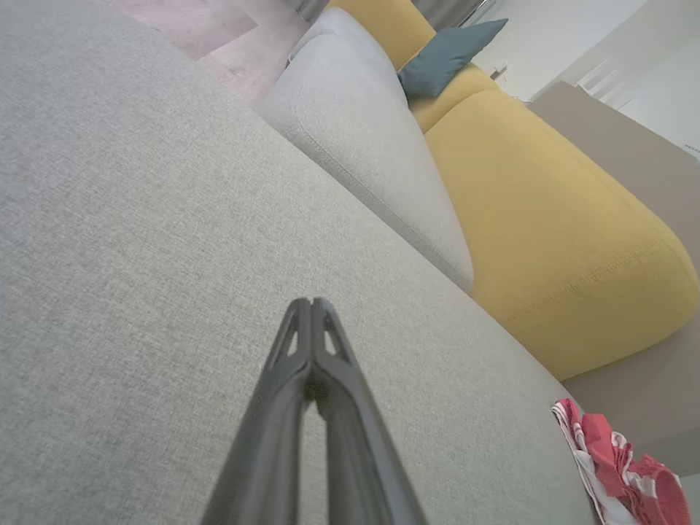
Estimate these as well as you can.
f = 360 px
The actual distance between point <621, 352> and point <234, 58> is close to 1.654 metres.
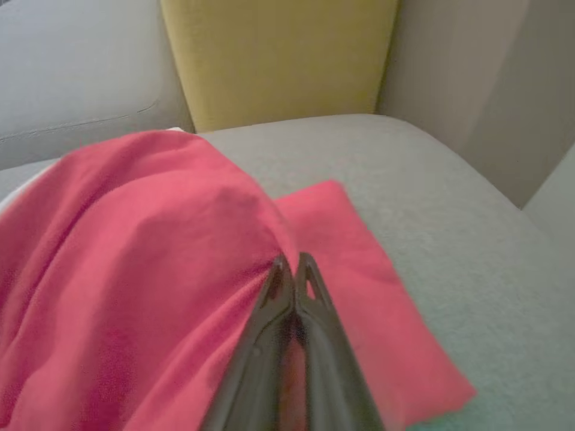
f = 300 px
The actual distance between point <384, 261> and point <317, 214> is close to 0.056 metres.
